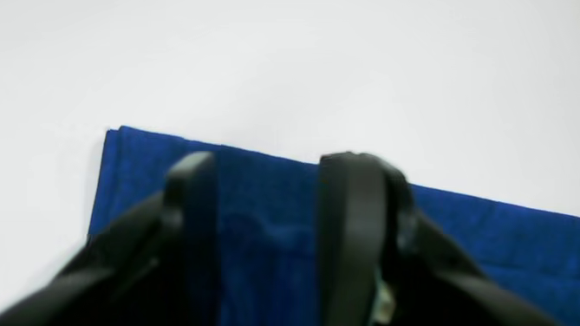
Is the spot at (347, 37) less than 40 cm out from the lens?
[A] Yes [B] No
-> [A]
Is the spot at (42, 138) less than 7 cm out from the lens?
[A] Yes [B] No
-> [B]
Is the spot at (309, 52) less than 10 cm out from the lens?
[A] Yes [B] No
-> [B]
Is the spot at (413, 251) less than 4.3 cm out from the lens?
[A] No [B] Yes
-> [A]
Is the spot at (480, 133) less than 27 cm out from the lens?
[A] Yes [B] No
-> [A]
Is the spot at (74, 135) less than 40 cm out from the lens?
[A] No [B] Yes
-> [B]
